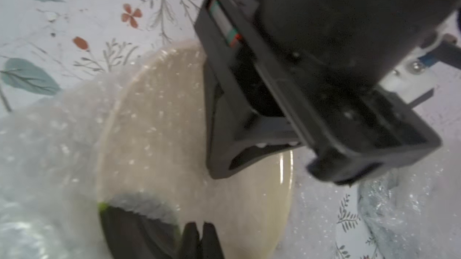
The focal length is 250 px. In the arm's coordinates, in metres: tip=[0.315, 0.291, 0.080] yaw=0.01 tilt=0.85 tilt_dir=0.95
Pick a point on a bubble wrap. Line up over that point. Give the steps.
Bubble wrap: at (29, 174)
Going straight down, the gripper lands at: (146, 209)
Gap right in the image ≈ -0.058 m
Gap up in the image ≈ 0.020 m
Image right, in the arm's axes = (cos(yaw), sin(yaw)) = (cos(0.01), sin(0.01)) = (1.000, 0.010)
Image up, in the arm's axes = (-sin(yaw), cos(yaw)) = (-0.010, 1.000)
Move = gap right × image right + gap up × image up = -0.058 × (1.000, 0.010) + 0.020 × (-0.010, 1.000) = (-0.058, 0.019) m
New position = tip + move = (0.315, 0.291) + (-0.058, 0.019) = (0.257, 0.310) m
Length of the move = √((-0.058)² + 0.019²) = 0.061 m
Lined up to begin with (within 0.02 m)? 0.061 ≥ 0.02, so no
